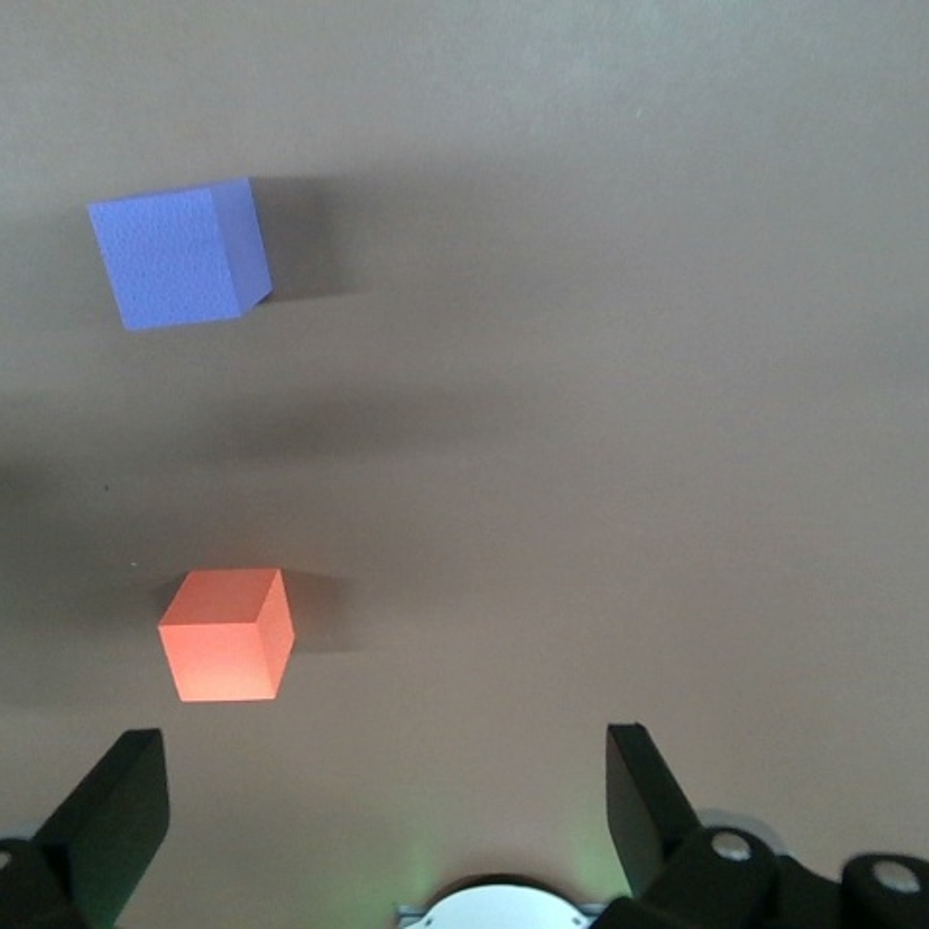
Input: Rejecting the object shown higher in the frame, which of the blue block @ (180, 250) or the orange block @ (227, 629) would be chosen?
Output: The orange block
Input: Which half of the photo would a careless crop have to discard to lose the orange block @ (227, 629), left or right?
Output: Left
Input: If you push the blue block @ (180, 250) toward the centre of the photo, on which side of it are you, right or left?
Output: Left
